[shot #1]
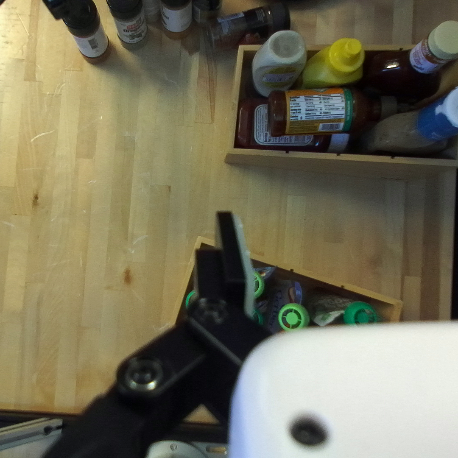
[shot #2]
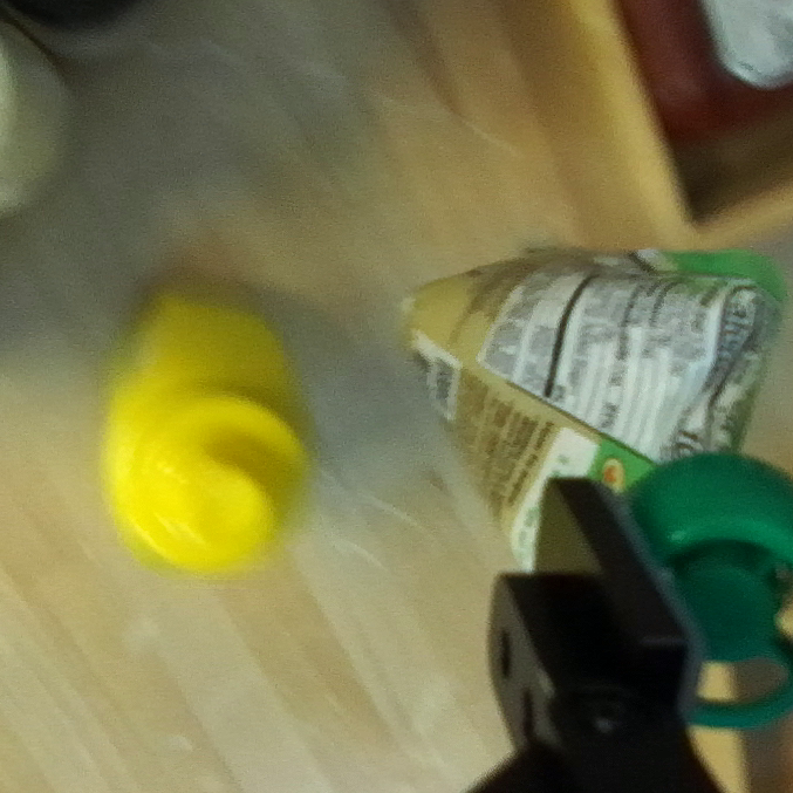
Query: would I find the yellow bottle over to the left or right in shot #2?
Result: left
